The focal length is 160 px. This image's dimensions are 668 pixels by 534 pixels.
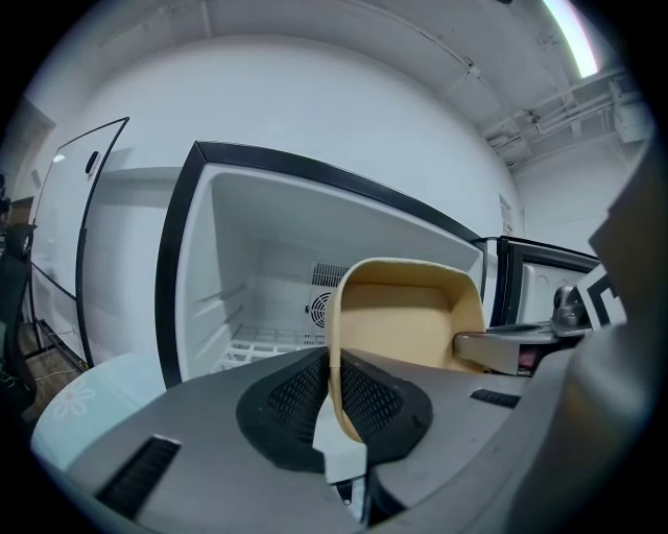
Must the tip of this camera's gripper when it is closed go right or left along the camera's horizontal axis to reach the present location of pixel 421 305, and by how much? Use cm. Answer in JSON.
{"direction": "right", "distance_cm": 8.3}

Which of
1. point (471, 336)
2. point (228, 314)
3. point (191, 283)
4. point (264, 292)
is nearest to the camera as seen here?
point (191, 283)

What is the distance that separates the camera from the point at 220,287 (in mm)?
155

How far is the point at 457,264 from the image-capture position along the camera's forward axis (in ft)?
0.789

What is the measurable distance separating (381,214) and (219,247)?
0.165 metres

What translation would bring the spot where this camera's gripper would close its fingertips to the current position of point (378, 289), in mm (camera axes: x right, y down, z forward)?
(34, -32, 37)

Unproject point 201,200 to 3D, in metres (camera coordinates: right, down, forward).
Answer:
(-0.101, -0.051, 0.094)

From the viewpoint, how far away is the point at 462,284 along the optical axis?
142mm

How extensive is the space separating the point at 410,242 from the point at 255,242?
0.892ft

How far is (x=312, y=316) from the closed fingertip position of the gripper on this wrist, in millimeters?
232

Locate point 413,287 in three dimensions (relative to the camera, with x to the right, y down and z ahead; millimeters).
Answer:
(83, 21, 154)

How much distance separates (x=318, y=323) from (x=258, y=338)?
130mm

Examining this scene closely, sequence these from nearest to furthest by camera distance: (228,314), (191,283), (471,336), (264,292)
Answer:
(191,283) < (471,336) < (228,314) < (264,292)

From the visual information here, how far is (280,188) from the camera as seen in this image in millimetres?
118

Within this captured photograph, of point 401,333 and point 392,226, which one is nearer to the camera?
point 401,333

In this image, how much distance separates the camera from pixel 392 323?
0.467 ft

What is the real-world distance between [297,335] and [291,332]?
1.7cm

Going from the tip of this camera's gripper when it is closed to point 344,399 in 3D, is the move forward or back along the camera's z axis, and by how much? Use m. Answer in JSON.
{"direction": "back", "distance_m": 0.026}

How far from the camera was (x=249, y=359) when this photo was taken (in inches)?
7.03

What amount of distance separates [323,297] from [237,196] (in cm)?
25.4

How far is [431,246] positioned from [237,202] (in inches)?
9.66

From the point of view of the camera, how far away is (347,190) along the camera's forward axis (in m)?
0.128

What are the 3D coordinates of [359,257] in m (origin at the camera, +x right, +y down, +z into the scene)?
(0.059, -0.024, 0.365)

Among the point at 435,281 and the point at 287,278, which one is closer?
the point at 435,281

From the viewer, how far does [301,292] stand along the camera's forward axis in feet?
1.065

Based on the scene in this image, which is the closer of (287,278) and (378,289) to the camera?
(378,289)

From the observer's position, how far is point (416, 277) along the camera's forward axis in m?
0.143
